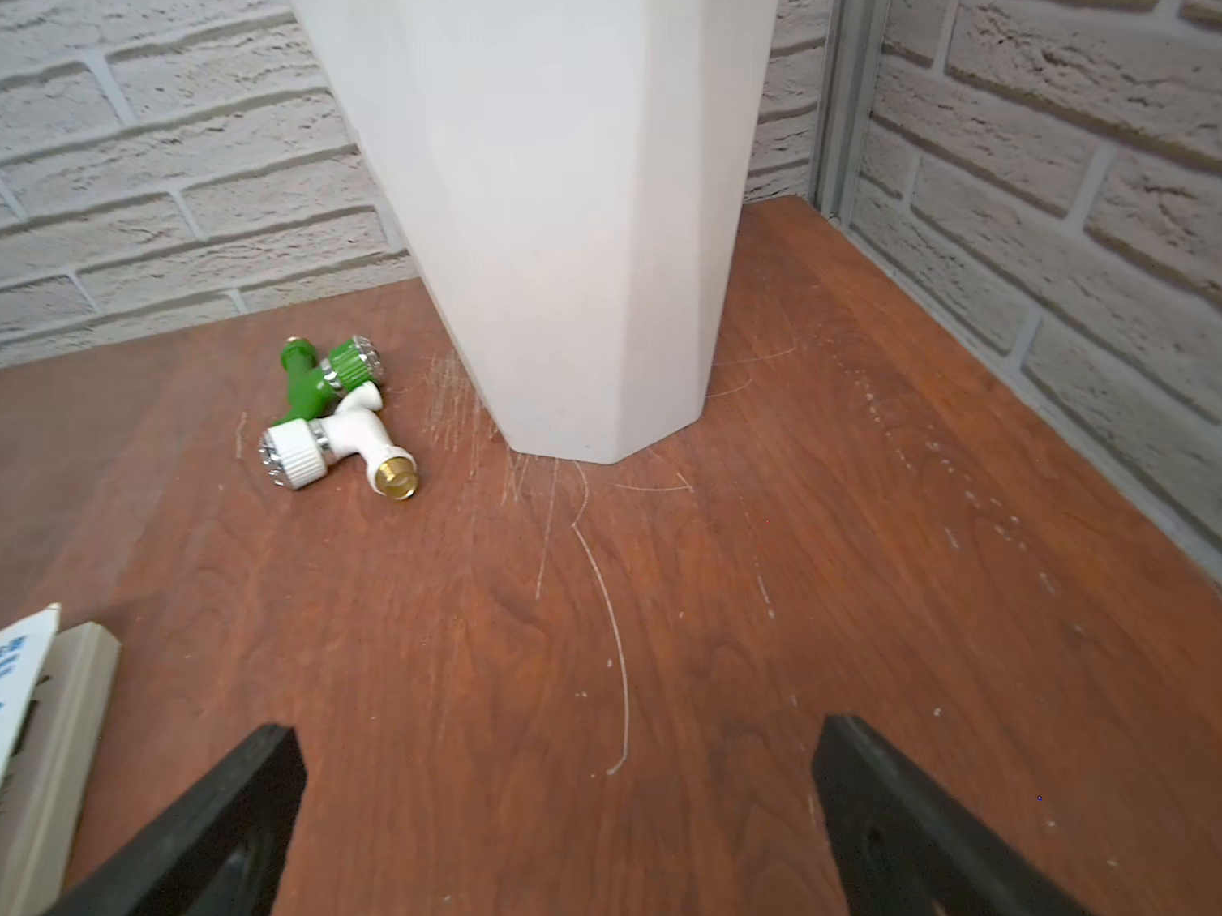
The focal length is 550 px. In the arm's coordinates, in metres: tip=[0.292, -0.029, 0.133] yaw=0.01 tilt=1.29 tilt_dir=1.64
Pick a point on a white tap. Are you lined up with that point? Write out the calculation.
White tap: pixel (332, 420)
Going straight down, the gripper lands at: (636, 902)
Offset right in the image ≈ -0.170 m
Offset up in the image ≈ 0.224 m
Image right, in the arm's axes = (cos(yaw), sin(yaw)) = (cos(0.01), sin(0.01)) = (1.000, 0.010)
Image up, in the arm's axes = (-sin(yaw), cos(yaw)) = (-0.010, 1.000)
Move = offset right · image right + offset up · image up = -0.170 · (1.000, 0.010) + 0.224 · (-0.010, 1.000) = (-0.172, 0.222) m
New position = tip + move = (0.292, -0.029) + (-0.172, 0.222) = (0.120, 0.193) m
Distance to move = √((-0.172)² + 0.222²) = 0.281 m
Lined up (within 0.02 m)? 0.281 ≥ 0.02, so no
